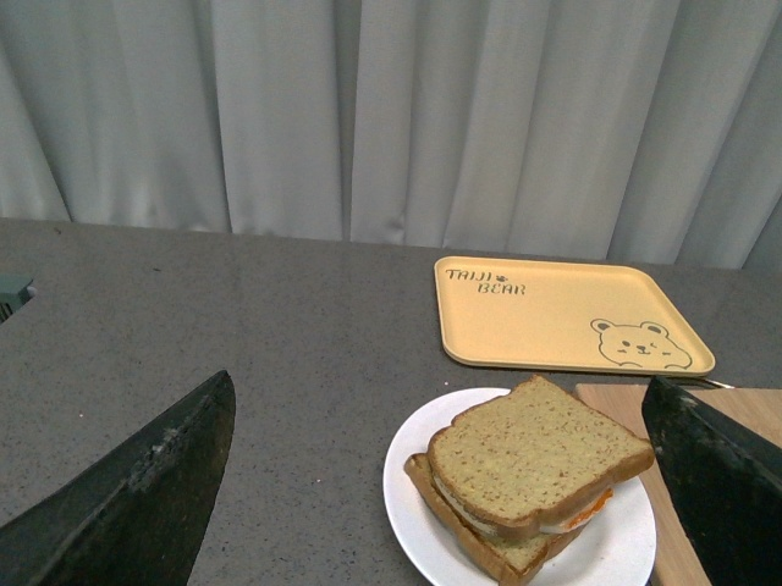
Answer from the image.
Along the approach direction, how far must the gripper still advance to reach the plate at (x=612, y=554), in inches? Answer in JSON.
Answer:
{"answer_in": 4.9}
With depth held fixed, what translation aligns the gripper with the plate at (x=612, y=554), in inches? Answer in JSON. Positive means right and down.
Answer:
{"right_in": 5.7, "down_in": 9.9}
